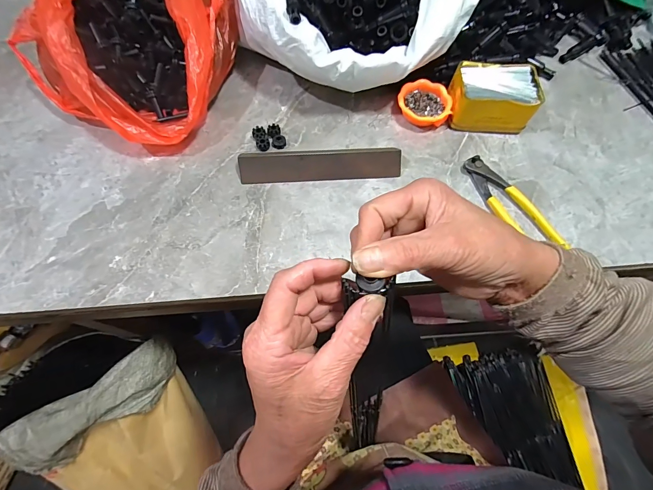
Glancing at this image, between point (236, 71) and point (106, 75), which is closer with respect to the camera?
point (106, 75)

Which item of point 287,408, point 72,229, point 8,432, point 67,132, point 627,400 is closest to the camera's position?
point 287,408

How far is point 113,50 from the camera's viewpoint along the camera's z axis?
0.46 m

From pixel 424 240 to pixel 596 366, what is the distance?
182mm

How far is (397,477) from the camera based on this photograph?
10.81 inches

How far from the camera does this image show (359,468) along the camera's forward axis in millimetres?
429

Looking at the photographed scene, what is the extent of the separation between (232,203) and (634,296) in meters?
0.41

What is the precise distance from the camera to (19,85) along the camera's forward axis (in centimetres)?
51.4

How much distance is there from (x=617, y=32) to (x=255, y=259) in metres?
0.77

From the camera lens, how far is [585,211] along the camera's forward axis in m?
0.47

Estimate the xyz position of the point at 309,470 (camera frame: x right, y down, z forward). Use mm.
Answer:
(-23, 301, 465)

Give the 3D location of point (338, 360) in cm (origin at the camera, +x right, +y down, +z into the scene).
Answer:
(0.7, 7.0, 21.0)

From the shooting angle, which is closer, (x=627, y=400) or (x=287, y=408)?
(x=287, y=408)

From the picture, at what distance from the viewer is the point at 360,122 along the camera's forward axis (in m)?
0.52

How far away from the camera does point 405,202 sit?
0.24 metres

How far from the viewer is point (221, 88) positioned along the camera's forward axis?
1.721ft

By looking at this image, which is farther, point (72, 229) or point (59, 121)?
point (59, 121)

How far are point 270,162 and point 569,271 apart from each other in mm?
353

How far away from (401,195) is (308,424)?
6.20 inches

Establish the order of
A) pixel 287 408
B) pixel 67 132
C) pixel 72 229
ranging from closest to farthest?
1. pixel 287 408
2. pixel 72 229
3. pixel 67 132

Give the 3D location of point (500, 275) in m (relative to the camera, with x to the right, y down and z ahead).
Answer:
(0.114, 0.019, 0.229)

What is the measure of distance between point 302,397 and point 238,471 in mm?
83

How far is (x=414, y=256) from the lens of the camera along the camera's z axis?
21.1cm
